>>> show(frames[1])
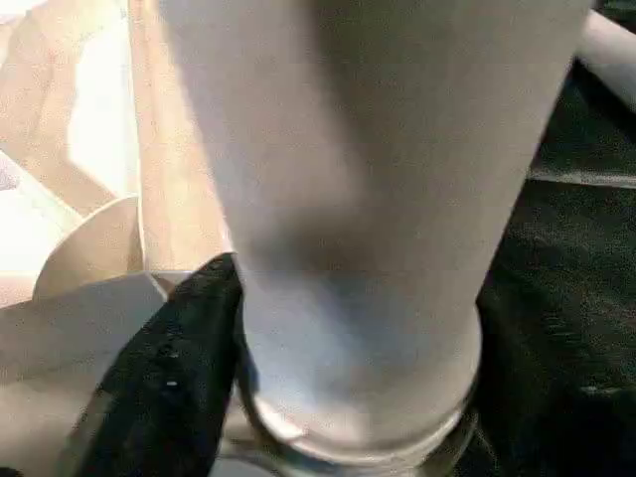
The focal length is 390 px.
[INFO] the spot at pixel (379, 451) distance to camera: 7 cm.
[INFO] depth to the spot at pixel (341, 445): 7 cm.
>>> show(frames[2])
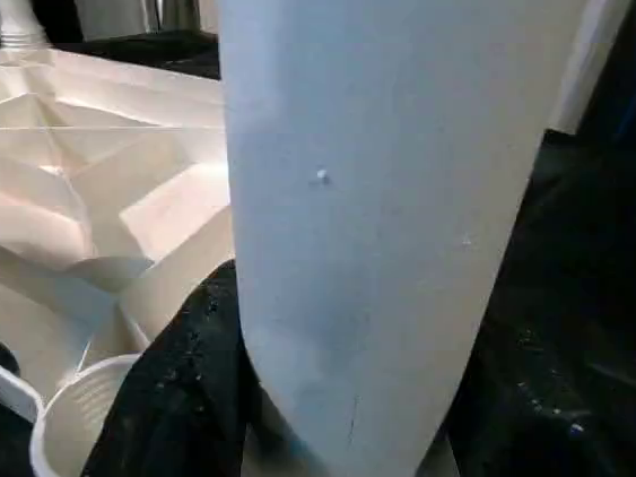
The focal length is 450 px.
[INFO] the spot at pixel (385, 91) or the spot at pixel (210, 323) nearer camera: The spot at pixel (385, 91).
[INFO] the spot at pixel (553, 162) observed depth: 45 cm.
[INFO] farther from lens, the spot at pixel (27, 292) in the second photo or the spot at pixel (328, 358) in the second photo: The spot at pixel (27, 292) in the second photo.
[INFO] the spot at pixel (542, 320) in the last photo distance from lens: 25 cm.
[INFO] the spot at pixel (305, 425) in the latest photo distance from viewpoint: 7 cm.
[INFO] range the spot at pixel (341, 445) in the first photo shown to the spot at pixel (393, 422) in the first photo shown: 1 cm.
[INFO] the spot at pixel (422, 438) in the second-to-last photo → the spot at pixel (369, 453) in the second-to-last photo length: 1 cm.
